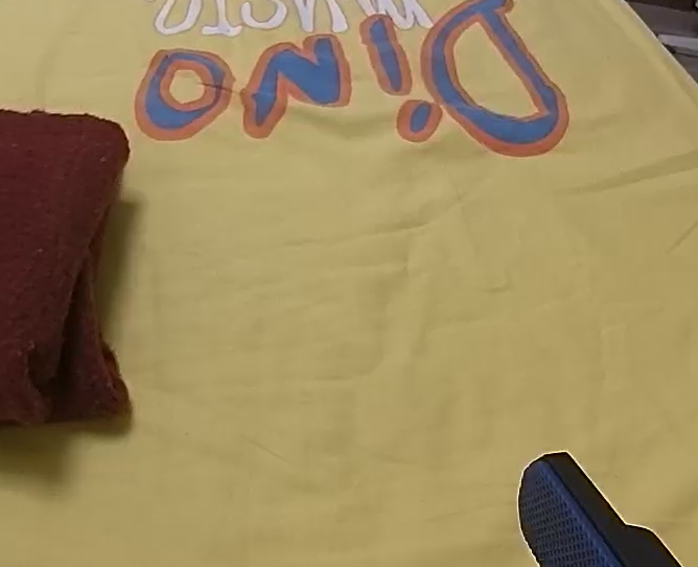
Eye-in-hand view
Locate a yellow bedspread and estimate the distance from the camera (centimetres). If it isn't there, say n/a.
<373, 339>, 38.0 cm

